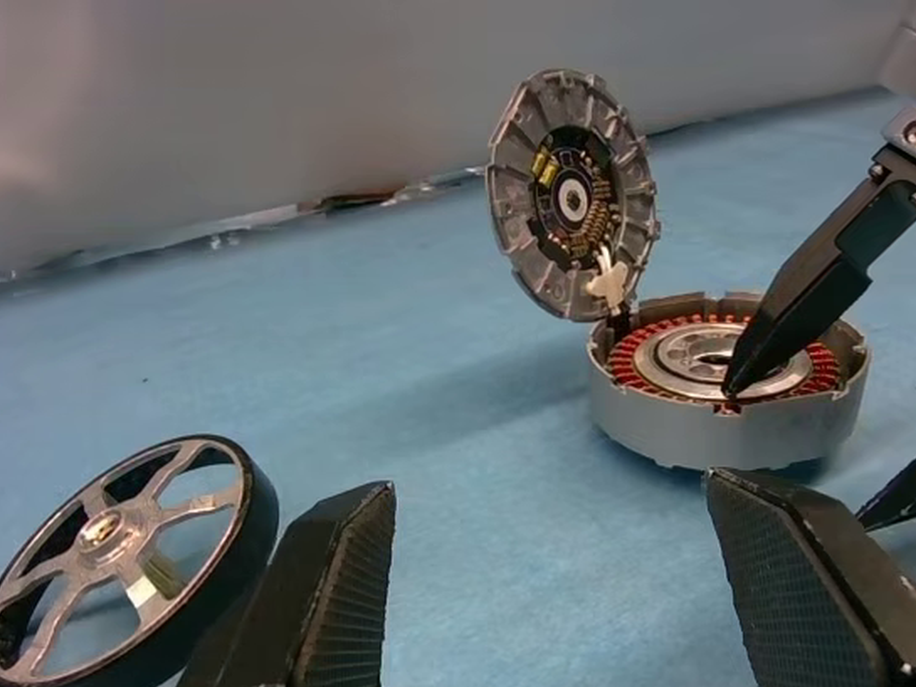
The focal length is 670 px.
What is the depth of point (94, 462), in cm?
25.3
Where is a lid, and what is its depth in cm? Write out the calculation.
Pixel: (572, 188)
Edges: (545, 71), (598, 317)
Span in the image = √((598 − 545)² + (317 − 71)²) = 252 px
Real span ≈ 8.6 cm
Depth = focal length × real span ÷ span in the image = 670 × 8.6 ÷ 252 = 22.9 cm
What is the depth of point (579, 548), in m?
0.191
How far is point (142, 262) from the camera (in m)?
0.459
